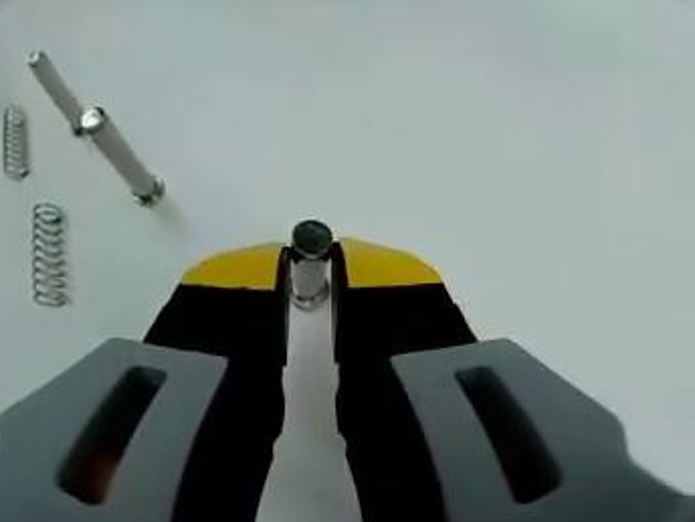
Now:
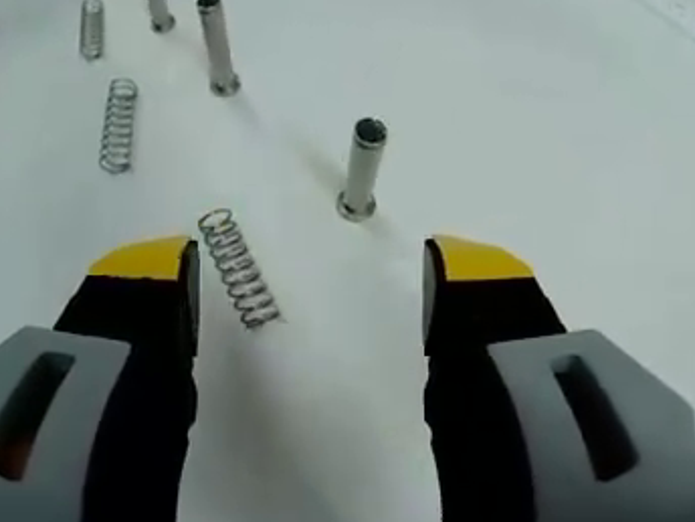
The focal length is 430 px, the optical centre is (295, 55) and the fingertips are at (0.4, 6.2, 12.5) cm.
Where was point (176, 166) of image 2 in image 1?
[111, 291]
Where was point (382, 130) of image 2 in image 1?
[321, 238]
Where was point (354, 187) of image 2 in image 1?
[301, 287]
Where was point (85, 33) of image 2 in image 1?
[8, 149]
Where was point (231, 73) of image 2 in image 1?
[150, 181]
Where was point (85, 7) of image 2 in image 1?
[7, 118]
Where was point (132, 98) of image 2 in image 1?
[57, 221]
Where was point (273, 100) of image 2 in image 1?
[203, 199]
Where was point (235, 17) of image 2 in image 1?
[157, 103]
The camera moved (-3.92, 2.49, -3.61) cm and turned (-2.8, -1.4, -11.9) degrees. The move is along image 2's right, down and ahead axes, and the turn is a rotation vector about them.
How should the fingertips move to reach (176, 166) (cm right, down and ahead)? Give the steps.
Match in image 1: (111, 291)
Lens distortion: too large to triangulate
Estimated depth ≈ 19.5 cm
Right of the camera ≈ -5.7 cm
Down from the camera ≈ 5.3 cm
Offset = (right, down, depth) − fingertips = (-5.7, 5.3, 19.5) − (0.4, 6.2, 12.5) = (-6.1, -0.9, 7.0) cm
If I closed now, would that point be between the fingertips? no
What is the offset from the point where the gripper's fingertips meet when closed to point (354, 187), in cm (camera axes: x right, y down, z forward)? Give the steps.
Match in image 1: (301, 287)
Lens distortion: too large to triangulate
Estimated depth ≈ 16.2 cm
Right of the camera ≈ 2.3 cm
Down from the camera ≈ 5.2 cm
Offset = (right, down, depth) − fingertips = (2.3, 5.2, 16.2) − (0.4, 6.2, 12.5) = (1.9, -1.0, 3.7) cm
If I closed now, would that point be between the fingertips? no
